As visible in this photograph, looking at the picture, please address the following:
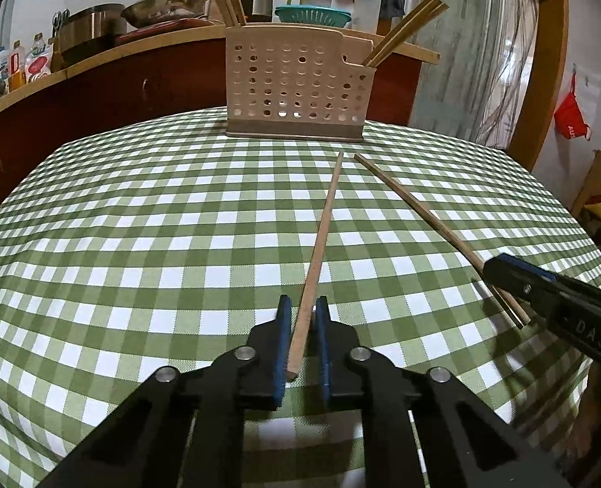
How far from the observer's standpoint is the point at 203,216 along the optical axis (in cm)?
18.3

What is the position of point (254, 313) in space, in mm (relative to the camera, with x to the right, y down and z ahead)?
(-24, 36, 129)

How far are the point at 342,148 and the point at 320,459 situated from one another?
0.307 m

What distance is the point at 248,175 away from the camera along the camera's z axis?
23.2 centimetres

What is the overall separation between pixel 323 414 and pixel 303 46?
32.6 centimetres

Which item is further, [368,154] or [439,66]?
[439,66]

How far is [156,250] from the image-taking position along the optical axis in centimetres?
15.3

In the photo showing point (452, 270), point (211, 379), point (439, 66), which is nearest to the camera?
point (211, 379)

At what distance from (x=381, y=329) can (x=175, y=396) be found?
10.4cm

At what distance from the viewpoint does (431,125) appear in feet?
4.712

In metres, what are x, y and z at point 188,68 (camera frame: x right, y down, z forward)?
(-0.298, -0.464, 0.517)

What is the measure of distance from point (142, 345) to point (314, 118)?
0.297 m

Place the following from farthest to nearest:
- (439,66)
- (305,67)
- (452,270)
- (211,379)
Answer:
1. (439,66)
2. (305,67)
3. (452,270)
4. (211,379)

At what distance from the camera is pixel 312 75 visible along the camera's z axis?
0.254 meters

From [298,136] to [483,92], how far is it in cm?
165.6

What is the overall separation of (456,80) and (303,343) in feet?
6.088

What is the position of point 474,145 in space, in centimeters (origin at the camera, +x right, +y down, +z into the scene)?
(37.1, -20.9, 42.9)

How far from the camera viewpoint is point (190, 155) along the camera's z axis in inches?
10.31

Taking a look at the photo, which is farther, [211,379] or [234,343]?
[234,343]

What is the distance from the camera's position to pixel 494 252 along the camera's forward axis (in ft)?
0.578

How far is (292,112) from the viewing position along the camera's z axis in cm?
28.7

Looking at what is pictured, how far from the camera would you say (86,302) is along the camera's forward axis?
0.116 metres

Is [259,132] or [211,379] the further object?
[259,132]
